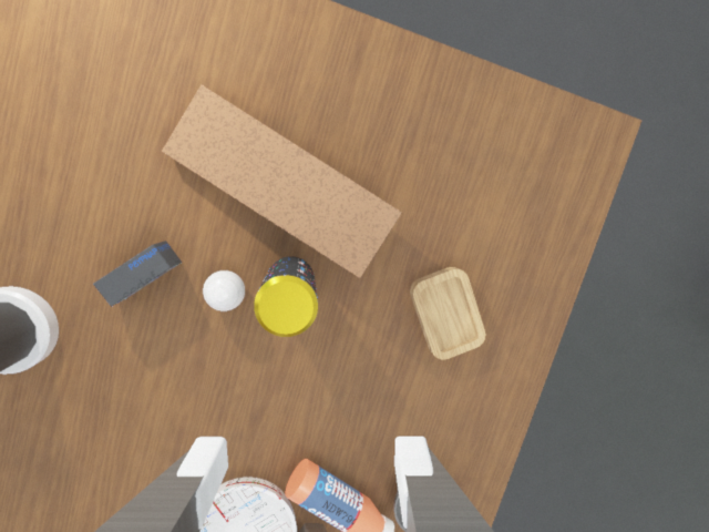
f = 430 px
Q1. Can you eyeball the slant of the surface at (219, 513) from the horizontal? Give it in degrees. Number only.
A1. 0

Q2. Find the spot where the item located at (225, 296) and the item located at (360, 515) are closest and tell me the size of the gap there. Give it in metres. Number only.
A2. 0.201

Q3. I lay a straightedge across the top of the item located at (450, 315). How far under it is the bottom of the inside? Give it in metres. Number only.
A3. 0.008

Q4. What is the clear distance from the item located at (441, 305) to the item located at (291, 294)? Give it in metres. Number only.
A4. 0.112

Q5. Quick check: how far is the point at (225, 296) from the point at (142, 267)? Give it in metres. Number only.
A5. 0.085

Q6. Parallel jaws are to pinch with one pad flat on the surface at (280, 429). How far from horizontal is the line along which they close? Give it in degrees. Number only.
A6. 90

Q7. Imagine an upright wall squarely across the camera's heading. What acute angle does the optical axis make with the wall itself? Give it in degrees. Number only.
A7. 11

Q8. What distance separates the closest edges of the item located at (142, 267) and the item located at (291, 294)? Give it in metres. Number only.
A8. 0.093

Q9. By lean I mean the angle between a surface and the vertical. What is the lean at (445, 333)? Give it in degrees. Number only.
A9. 90

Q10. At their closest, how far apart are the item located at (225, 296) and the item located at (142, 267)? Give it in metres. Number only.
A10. 0.034

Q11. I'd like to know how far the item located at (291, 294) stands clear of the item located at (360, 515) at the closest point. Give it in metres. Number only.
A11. 0.186

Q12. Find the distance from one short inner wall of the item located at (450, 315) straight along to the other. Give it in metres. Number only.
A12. 0.082

